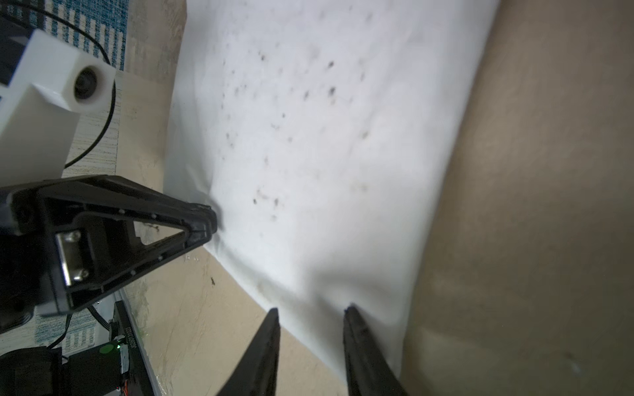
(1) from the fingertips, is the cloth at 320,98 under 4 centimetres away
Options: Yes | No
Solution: No
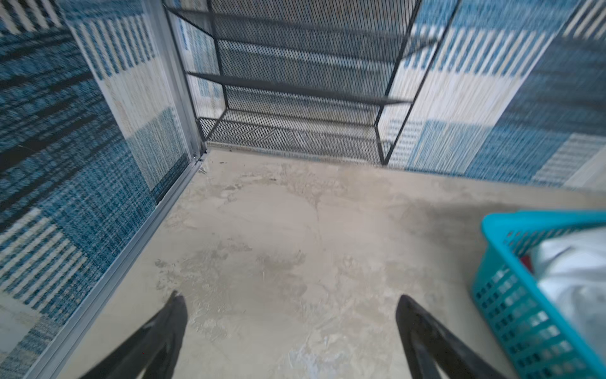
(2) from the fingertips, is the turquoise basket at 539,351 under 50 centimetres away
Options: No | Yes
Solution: Yes
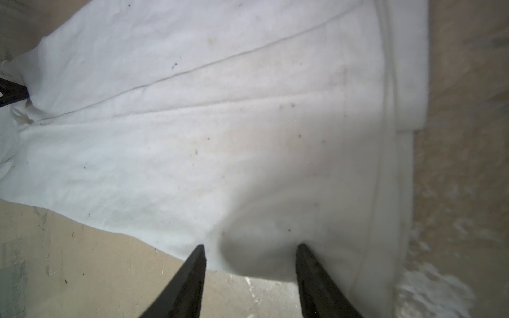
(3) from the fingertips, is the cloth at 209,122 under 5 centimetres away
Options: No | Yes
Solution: No
